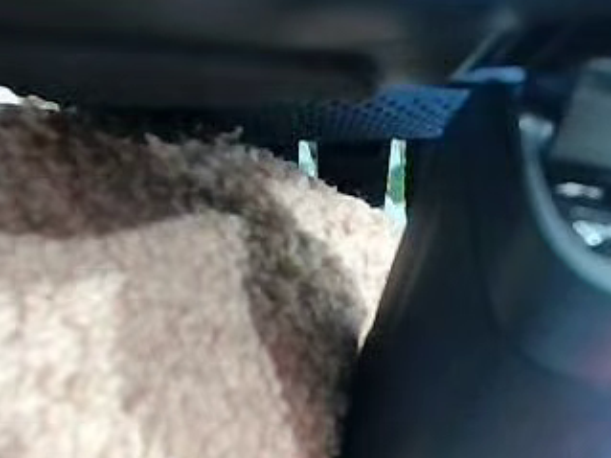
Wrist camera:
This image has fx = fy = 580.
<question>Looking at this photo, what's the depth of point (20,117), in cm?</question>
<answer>7.5 cm</answer>
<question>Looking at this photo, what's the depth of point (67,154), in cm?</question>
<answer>7.6 cm</answer>
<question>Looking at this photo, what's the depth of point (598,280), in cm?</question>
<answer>5.0 cm</answer>
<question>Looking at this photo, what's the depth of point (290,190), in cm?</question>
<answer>9.0 cm</answer>
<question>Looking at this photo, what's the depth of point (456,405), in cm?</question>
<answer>6.3 cm</answer>
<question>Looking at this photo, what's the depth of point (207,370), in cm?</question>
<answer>7.2 cm</answer>
